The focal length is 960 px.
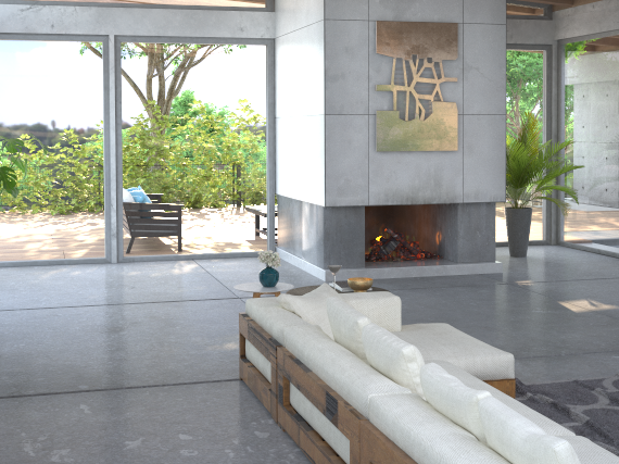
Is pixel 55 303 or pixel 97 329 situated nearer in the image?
pixel 97 329

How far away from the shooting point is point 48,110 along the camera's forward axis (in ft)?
36.4

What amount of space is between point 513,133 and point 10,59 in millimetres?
6431

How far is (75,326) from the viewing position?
775cm

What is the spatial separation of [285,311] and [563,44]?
8.38m

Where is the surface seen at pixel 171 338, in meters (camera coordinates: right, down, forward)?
(-1.04, 0.79, 7.29)

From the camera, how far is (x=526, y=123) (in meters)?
11.7

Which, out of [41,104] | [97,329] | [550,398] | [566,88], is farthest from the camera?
[566,88]

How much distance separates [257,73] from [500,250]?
3.83 metres

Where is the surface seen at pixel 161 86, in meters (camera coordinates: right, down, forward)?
(-1.77, -1.74, 11.42)

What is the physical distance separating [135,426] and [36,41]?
701 centimetres

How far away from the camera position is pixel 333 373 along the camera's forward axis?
429 cm

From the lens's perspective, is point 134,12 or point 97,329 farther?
point 134,12

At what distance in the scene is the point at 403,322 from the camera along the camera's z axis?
786 cm

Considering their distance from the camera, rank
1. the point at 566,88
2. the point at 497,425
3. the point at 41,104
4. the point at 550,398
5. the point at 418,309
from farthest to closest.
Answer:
the point at 566,88 > the point at 41,104 > the point at 418,309 > the point at 550,398 > the point at 497,425

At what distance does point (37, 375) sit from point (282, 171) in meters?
5.71

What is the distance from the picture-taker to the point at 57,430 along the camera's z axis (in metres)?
5.09

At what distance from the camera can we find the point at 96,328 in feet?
25.1

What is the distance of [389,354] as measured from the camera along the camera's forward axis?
4076mm

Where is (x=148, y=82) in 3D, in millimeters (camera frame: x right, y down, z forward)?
(-1922, -1785, 11373)

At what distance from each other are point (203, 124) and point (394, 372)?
7951mm

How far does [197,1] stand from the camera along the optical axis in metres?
11.4

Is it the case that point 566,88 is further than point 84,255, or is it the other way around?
point 566,88
